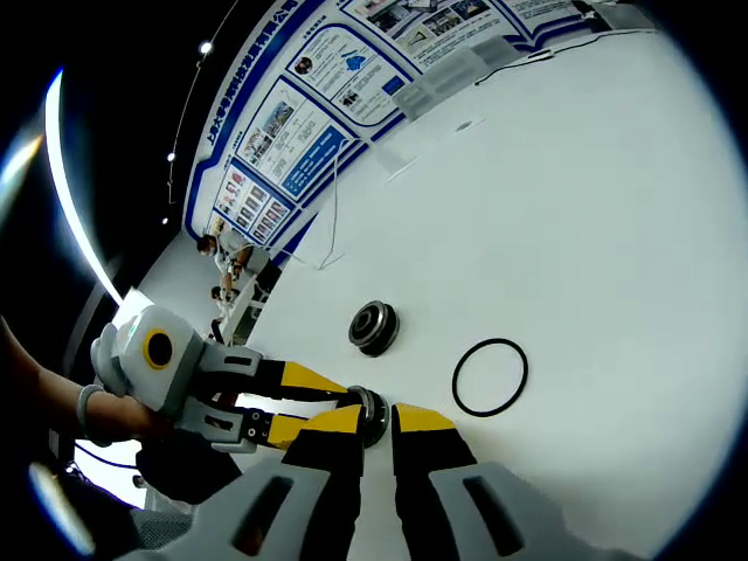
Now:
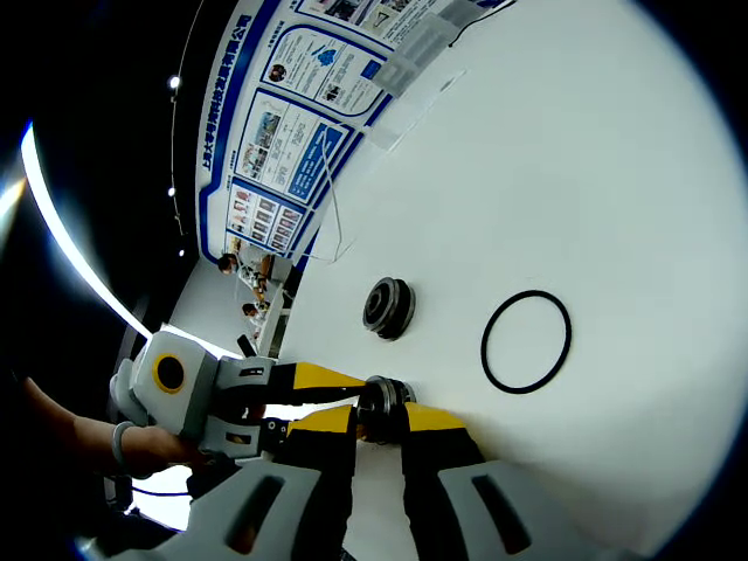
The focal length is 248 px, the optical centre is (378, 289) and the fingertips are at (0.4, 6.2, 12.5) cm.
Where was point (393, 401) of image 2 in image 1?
[371, 410]
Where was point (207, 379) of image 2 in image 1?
[191, 359]
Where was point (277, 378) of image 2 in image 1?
[264, 371]
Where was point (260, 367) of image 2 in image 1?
[247, 358]
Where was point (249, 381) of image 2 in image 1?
[234, 369]
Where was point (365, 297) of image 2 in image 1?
[351, 313]
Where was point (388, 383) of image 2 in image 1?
[368, 394]
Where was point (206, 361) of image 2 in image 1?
[193, 342]
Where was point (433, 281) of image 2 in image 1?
[415, 310]
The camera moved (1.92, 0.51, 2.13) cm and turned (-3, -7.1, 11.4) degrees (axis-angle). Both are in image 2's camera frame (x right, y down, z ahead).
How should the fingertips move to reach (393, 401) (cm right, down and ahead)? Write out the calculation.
Same point in image 1: (371, 410)
Lens distortion: small
Corrected for the turn = (371, 410) rotated by (3, 7.1, -11.4) degrees = (424, 391)
Disparity in x = 424 - 393 = 31 px
Pixels from centre = 424 - 378 = 46 px
Depth = (focal length × move right - pixels from centre × move ahead) / disparity = (248 × 1.92 - 46 × 2.13) / 31 = (476.16 - 97.98) / 31 = 378.18 / 31 = 12.2 cm
Right of the camera ≈ 0.8 cm
Down from the camera ≈ 5.9 cm
Offset = (right, down, depth) - fingertips = (0.8, 5.9, 12.2) - (0.4, 6.2, 12.5) = (0.4, -0.3, -0.3) cm
If I closed now, would that point be between the fingertips? yes
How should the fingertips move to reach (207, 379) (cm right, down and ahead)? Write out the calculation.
Same point in image 1: (191, 359)
Lens distortion: too large to triangulate
Estimated depth ≈ 13.8 cm
Right of the camera ≈ -12.2 cm
Down from the camera ≈ 6.4 cm
Offset = (right, down, depth) - fingertips = (-12.2, 6.4, 13.8) - (0.4, 6.2, 12.5) = (-12.6, 0.2, 1.3) cm
If I closed now, would that point be between the fingertips? no
